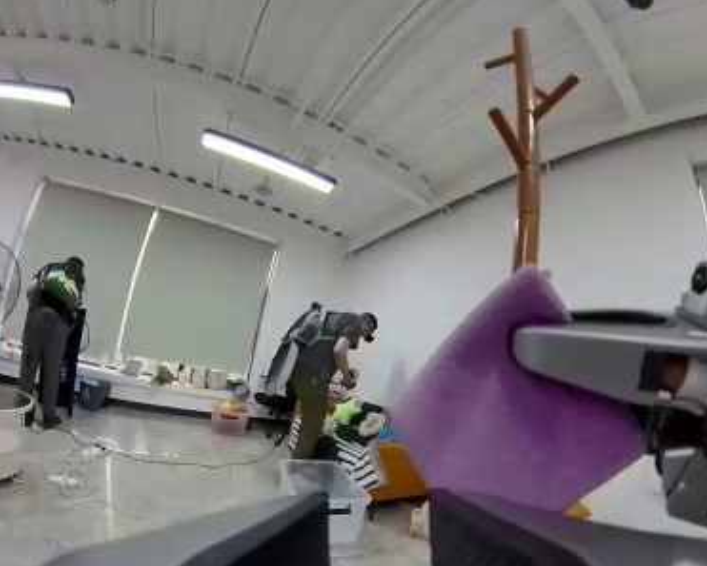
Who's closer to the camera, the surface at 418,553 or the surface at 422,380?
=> The surface at 422,380.
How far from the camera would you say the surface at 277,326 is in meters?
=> 3.78 m.
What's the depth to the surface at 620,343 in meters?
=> 0.09 m.
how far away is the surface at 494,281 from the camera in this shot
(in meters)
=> 2.00 m.
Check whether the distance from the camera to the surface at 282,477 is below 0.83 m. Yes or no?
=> No.
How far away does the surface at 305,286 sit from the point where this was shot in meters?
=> 4.01 m.
